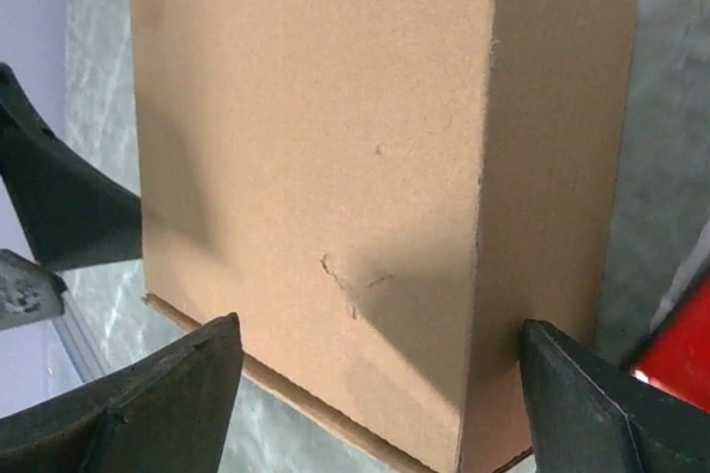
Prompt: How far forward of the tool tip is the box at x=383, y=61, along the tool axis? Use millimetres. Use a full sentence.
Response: The forward distance from the fingertips along the approach axis to the box at x=383, y=61 is 41 mm.

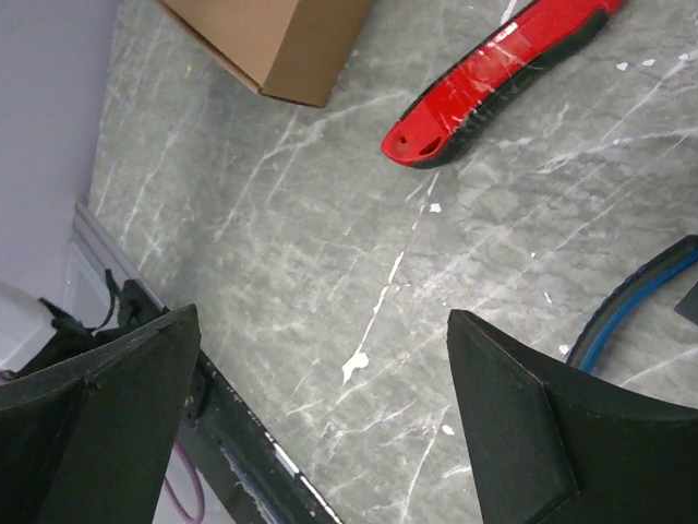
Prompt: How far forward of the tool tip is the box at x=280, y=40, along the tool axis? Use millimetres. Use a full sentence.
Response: The forward distance from the fingertips along the approach axis to the box at x=280, y=40 is 210 mm.

